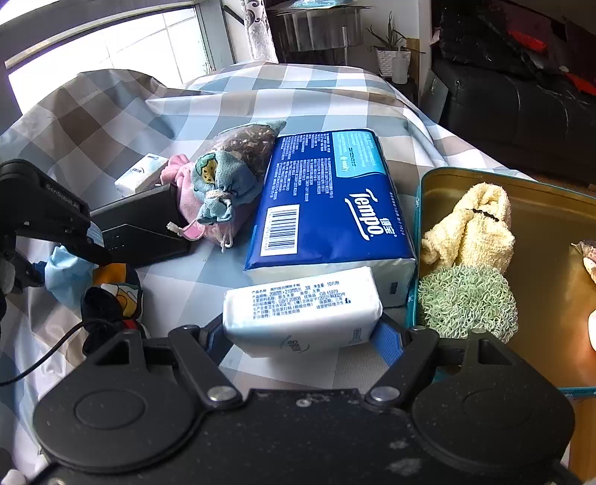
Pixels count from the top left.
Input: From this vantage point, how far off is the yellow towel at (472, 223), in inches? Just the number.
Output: 6.5
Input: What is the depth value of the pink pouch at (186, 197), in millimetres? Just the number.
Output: 227
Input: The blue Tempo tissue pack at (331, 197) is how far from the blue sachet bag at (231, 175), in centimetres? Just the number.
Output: 7.7
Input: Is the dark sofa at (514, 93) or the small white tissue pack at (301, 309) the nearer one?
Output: small white tissue pack
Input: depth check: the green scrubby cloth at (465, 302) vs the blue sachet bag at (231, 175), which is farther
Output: blue sachet bag
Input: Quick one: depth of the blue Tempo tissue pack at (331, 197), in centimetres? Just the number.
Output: 17.6
